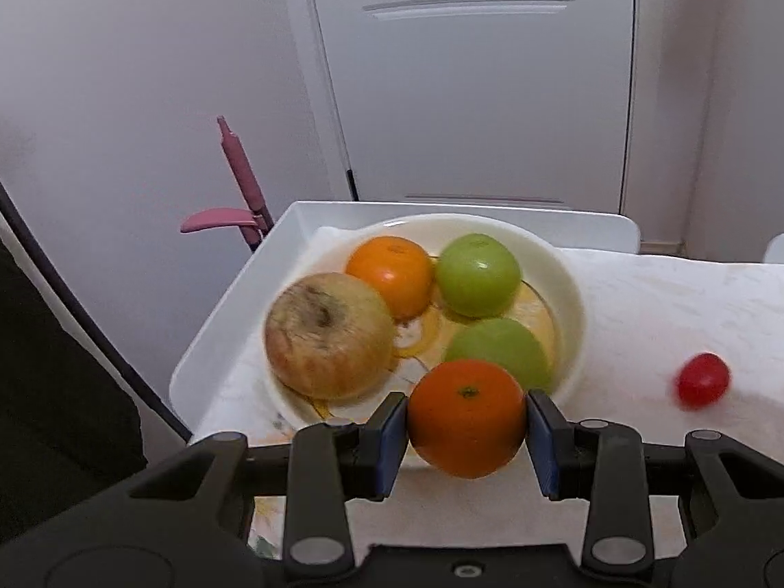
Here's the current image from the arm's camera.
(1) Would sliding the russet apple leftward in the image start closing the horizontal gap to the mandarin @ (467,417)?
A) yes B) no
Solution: B) no
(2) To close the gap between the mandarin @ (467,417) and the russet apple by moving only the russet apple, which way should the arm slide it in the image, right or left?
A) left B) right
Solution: B) right
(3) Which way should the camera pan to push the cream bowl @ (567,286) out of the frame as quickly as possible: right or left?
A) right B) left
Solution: B) left
